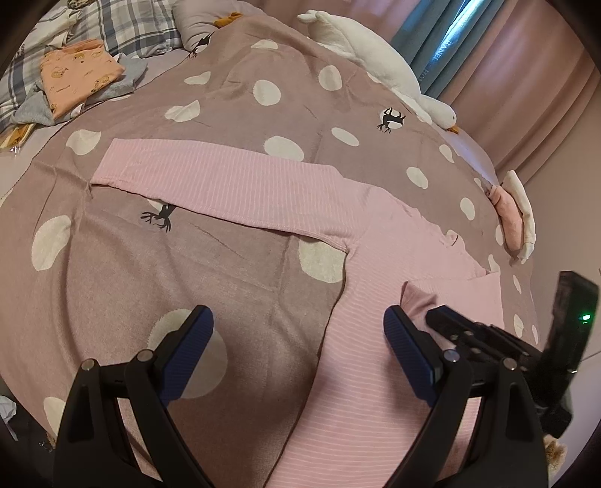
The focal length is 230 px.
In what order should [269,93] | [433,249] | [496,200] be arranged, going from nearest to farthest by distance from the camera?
1. [433,249]
2. [269,93]
3. [496,200]

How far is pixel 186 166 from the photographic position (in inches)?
9.78

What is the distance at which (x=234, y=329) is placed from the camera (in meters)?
0.173

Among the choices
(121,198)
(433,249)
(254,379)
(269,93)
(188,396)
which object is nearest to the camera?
(188,396)

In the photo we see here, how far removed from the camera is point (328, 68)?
433mm

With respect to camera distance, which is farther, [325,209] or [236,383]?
[325,209]

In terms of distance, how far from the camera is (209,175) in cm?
25.6

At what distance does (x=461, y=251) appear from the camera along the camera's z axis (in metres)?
0.396

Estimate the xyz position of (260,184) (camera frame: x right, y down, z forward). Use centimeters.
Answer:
(-5.2, -7.5, 27.8)

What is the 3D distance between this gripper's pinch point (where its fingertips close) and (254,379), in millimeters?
84

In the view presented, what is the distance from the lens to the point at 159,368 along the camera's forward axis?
6.1 centimetres

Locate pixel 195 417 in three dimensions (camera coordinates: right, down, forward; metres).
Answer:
(-0.079, 0.128, 0.121)

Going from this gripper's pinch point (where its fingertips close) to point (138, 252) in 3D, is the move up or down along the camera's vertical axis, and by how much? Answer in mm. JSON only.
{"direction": "up", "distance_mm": 29}

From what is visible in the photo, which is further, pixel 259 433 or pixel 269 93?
pixel 269 93

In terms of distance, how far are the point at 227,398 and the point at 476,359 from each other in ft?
0.602

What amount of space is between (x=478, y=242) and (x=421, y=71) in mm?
1037

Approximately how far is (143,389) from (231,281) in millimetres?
150

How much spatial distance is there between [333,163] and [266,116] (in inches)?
6.15

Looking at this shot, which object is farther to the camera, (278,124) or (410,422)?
(278,124)

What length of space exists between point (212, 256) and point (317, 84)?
48.2 cm

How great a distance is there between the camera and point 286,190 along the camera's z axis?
288 mm

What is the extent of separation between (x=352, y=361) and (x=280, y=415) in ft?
0.277

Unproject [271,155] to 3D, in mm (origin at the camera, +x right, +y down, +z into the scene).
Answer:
(-45, -135, 325)

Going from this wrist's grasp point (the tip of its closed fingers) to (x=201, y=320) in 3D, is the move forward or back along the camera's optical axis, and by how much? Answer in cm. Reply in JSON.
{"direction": "back", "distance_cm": 3.2}

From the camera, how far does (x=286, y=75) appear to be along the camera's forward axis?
419 mm

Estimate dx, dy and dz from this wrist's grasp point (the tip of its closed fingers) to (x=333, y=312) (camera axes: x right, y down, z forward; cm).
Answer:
(3.1, 3.1, 8.5)

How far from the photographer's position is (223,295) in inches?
7.36
